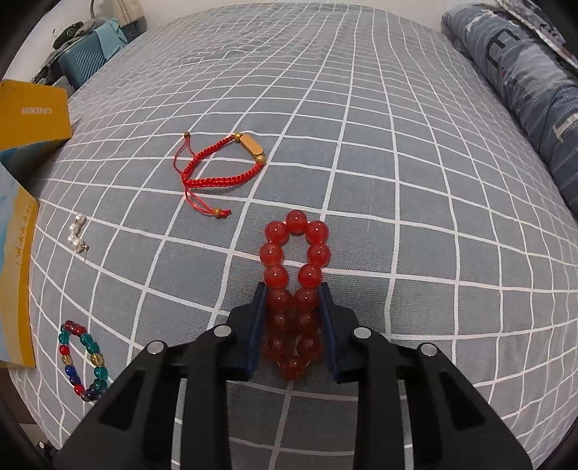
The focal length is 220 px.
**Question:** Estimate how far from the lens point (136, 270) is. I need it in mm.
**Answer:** 120

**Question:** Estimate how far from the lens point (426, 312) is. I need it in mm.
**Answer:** 110

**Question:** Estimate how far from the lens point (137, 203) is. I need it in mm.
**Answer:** 145

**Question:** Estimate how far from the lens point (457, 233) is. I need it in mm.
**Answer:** 134

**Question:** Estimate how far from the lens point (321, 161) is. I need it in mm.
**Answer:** 163

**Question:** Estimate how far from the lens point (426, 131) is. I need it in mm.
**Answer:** 196

